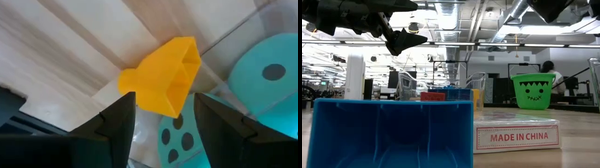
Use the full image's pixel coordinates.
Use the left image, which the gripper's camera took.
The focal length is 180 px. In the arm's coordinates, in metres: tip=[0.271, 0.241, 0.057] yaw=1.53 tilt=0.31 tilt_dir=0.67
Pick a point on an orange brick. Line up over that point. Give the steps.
Orange brick: pixel (162, 81)
Spot straight below the gripper: (144, 47)
Offset right in the picture ≈ 0.005 m
Offset up in the picture ≈ -0.007 m
Picture right, in the arm's axes = (cos(yaw), sin(yaw)) = (cos(1.53), sin(1.53)) = (0.041, 0.999)
Picture up, in the arm's axes = (-sin(yaw), cos(yaw)) = (-0.999, 0.041)
Move = offset right × picture right + offset up × picture up = 0.005 × (0.041, 0.999) + (-0.007) × (-0.999, 0.041) = (0.007, 0.005) m
Target = tip + move = (0.271, 0.241) + (0.007, 0.005) = (0.278, 0.246) m
Distance to move = √(0.007² + 0.005²) = 0.009 m
Lined up already (within 0.02 m)? 0.009 < 0.02, so yes
